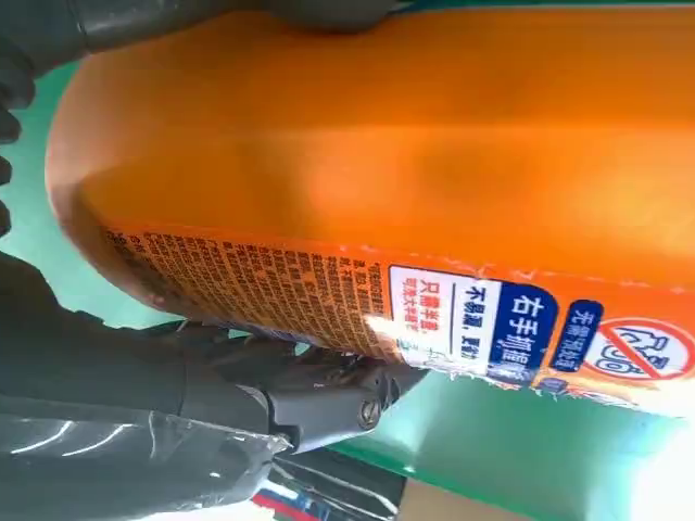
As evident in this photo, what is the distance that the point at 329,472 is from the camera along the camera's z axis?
2.206 feet

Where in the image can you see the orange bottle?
[437, 163]

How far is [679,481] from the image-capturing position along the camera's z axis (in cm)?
31.0

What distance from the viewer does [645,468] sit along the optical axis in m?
0.313

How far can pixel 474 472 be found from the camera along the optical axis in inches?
19.16

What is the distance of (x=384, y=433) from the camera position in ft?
1.582
